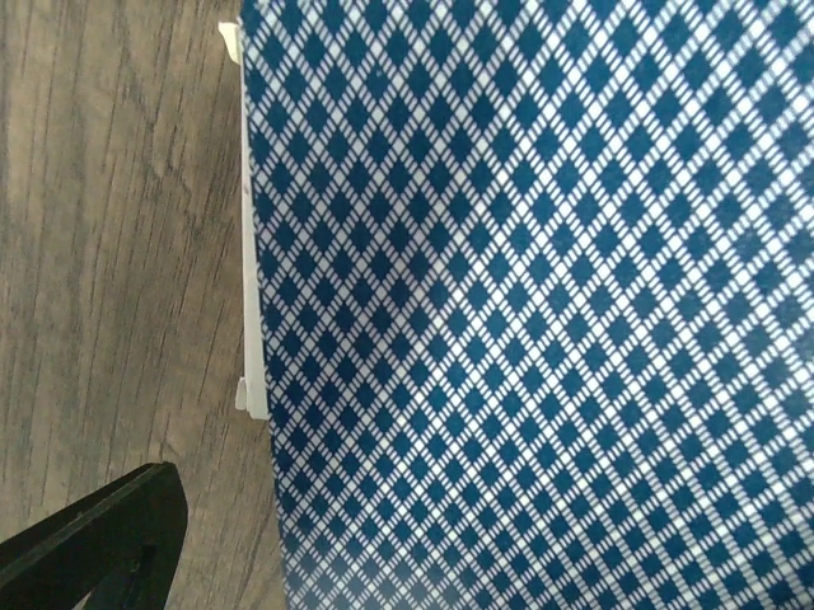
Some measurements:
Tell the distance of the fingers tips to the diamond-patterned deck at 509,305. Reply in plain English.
Around 55 mm, I'd say.
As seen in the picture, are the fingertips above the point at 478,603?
Yes.
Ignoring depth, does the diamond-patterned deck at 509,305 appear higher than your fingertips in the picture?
Yes.
